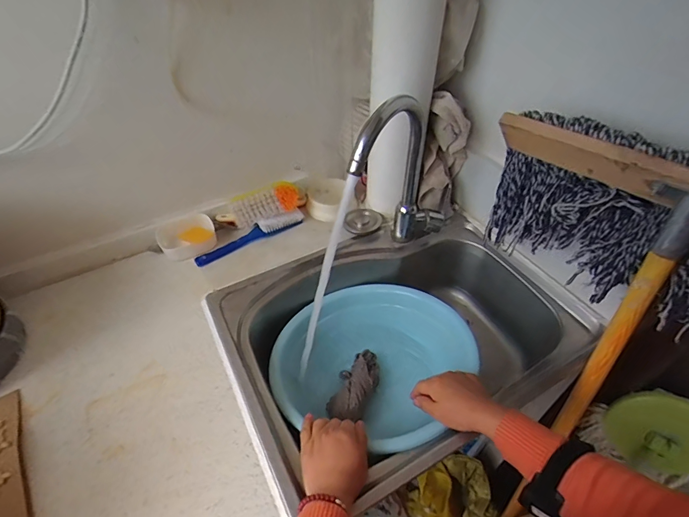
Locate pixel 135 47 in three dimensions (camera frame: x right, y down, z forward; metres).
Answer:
(-0.312, -0.316, 0.578)

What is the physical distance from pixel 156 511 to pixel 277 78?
0.659 metres

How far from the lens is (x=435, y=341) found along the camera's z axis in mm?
748

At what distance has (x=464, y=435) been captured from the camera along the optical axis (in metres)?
0.515

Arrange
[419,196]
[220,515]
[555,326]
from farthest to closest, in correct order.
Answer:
1. [419,196]
2. [555,326]
3. [220,515]

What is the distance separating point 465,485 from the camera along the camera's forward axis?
1.123 meters

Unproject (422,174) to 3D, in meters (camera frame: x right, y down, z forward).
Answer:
(0.158, -0.169, 0.783)

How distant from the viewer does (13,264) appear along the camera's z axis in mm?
685

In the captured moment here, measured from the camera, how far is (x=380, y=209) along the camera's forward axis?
0.825m

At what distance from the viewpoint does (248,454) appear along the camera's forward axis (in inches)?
20.23

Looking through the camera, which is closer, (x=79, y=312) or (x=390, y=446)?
(x=390, y=446)

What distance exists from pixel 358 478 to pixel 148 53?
2.202ft

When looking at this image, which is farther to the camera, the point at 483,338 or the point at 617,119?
the point at 483,338

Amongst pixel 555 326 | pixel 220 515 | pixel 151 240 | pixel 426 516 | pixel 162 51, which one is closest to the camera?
pixel 220 515

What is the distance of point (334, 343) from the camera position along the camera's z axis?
77.1 centimetres

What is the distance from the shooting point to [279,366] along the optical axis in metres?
0.662

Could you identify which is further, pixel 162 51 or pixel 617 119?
pixel 162 51

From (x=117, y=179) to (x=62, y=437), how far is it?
17.29 inches

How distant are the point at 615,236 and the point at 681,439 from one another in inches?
15.64

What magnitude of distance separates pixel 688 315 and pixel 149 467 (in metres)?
0.687

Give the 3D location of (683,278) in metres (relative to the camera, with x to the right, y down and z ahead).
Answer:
(0.389, 0.023, 0.443)

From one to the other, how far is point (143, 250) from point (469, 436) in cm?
67.3

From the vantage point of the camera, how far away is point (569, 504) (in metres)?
0.405
